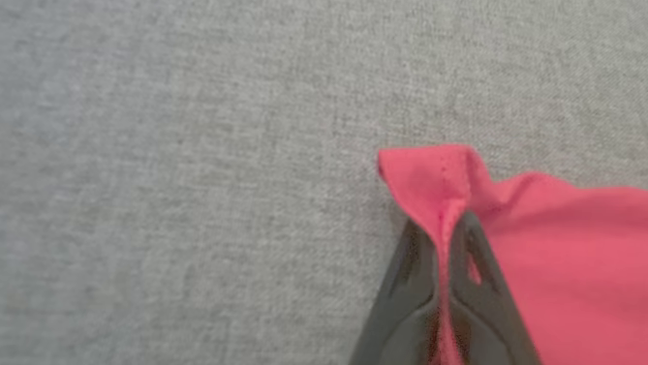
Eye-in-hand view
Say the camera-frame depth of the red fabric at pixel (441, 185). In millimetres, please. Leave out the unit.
96
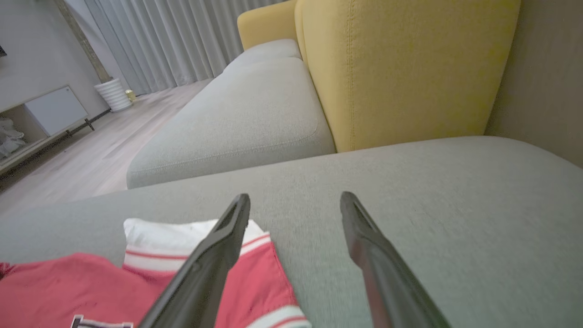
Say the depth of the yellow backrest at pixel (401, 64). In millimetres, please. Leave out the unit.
373
